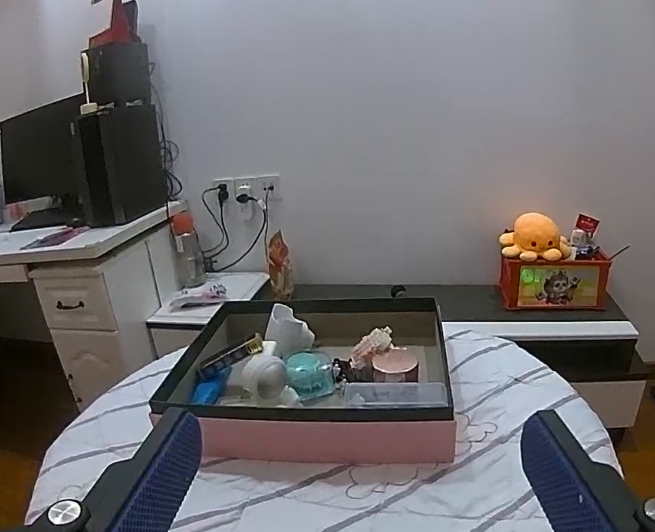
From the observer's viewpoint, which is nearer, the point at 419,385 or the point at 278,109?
the point at 419,385

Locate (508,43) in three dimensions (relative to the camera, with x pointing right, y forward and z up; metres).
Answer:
(0.553, 1.293, 0.709)

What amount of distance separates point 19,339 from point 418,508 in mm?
2585

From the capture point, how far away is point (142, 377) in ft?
1.833

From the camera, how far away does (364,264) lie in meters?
1.619

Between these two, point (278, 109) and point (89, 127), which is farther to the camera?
point (278, 109)

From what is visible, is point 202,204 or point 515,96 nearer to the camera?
point 515,96

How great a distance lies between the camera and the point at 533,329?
48.14 inches

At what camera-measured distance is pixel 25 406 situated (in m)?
1.718

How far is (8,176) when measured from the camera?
1.629 meters

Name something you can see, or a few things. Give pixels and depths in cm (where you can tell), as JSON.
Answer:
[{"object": "orange plush octopus", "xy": [534, 235], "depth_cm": 127.4}, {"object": "teal clear container", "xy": [310, 374]}, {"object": "low dark cabinet", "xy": [572, 320], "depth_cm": 123.9}]

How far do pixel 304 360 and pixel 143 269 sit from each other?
1065mm

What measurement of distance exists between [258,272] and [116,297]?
1.822 ft

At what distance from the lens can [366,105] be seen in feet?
4.764

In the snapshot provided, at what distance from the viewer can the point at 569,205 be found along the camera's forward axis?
1.412 meters

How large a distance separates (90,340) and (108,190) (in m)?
0.466

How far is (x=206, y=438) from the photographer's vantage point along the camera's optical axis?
1.354 feet

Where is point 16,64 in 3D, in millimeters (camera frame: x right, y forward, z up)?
(-1416, 1660, 927)
